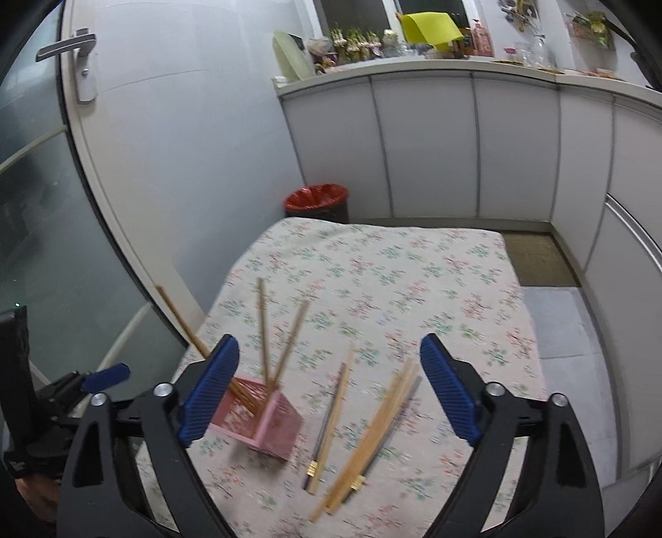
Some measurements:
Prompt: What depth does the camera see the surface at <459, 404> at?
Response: 7.0 cm

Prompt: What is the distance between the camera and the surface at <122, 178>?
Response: 30.3 cm

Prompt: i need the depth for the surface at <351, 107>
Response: 88.0 cm

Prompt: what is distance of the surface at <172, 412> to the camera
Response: 6.3 cm

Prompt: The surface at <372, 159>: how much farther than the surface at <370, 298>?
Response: 54.0 cm

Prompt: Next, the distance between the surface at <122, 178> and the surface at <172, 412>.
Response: 43.4 cm

